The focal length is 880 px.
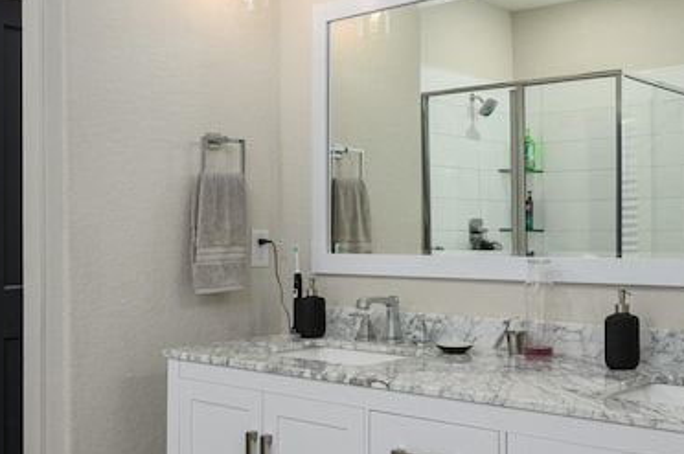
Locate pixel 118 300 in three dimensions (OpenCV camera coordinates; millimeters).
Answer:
(-642, 212, 2560)

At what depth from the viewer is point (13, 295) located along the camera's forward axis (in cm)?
325

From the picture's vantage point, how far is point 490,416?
1770 mm

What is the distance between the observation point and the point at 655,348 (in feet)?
6.93

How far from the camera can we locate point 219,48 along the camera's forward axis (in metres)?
2.85

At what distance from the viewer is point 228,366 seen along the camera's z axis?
2.30 metres

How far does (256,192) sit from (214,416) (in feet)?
2.87

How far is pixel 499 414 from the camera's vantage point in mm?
1755

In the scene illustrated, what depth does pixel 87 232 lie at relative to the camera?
8.12 ft

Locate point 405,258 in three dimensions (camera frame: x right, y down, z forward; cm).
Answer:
(20, 10, 268)

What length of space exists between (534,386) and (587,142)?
737mm

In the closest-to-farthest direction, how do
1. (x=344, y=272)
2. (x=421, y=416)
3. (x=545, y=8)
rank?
(x=421, y=416) < (x=545, y=8) < (x=344, y=272)

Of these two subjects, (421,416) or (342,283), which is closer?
(421,416)

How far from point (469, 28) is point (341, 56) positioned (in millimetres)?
502

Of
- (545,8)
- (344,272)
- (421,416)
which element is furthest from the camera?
(344,272)

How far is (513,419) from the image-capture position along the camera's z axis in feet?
5.68

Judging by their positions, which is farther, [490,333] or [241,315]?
[241,315]

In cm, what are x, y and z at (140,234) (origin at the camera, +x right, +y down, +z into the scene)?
(-59, 2, 261)

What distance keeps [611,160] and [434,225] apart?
1.95ft

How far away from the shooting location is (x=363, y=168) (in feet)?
9.22

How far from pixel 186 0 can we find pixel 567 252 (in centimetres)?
140

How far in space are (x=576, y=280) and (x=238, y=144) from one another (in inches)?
47.5

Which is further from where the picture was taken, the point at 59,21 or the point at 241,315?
the point at 241,315
